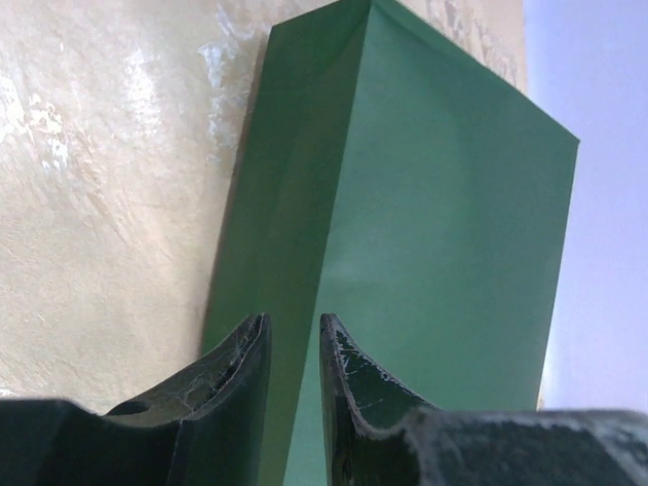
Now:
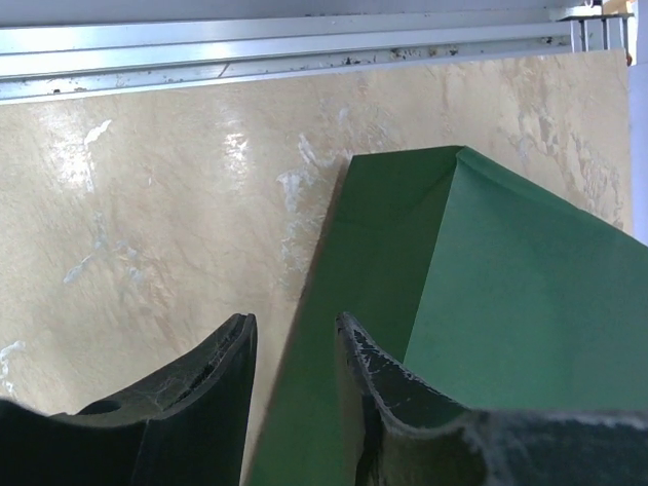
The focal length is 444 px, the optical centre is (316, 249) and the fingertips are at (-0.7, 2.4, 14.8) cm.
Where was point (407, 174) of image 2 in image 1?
[325, 29]
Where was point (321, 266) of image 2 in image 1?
[250, 143]
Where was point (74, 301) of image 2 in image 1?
out of view
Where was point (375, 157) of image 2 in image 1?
[292, 22]
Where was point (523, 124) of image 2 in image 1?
[430, 8]
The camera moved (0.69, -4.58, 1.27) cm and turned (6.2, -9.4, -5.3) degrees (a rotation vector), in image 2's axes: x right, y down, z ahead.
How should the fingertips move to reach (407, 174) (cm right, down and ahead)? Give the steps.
In image 1: (325, 29)
Lens distortion: small
Corrected for the turn = (325, 29) rotated by (-6.2, 9.4, 5.3) degrees = (414, 87)
Disparity in y = 87 - 174 = -87 px
Pixels from centre = 87 - 249 = -162 px
Depth = (focal length * move down - pixels from centre * move ahead) / disparity = (444 * (-4.58) - (-162) * 1.27) / (-87) = (-2033.52 - (-205.74)) / (-87) = -1827.78 / (-87) = 21.0 cm
Right of the camera = (x - centre x) * depth / focal length = (407 - 316) * 21.0 / 444 = 4.3 cm
Down from the camera = (y - centre y) * depth / focal length = (174 - 249) * 21.0 / 444 = -3.5 cm
Offset = (right, down, depth) - fingertips = (4.3, -3.5, 21.0) - (-0.7, 2.4, 14.8) = (5.0, -5.9, 6.2) cm
Would the fingertips close on that exact spot? no
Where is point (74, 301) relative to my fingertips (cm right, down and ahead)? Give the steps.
In image 1: out of view, so can't triangulate
Depth ~ 20.5 cm
Right of the camera = (x - centre x) * depth / focal length = (74 - 316) * 20.5 / 444 = -11.2 cm
Down from the camera = (y - centre y) * depth / focal length = (301 - 249) * 20.5 / 444 = 2.4 cm
Offset = (right, down, depth) - fingertips = (-11.2, 2.4, 20.5) - (-0.7, 2.4, 14.8) = (-10.5, 0.0, 5.7) cm
Would the fingertips close on that exact spot? no
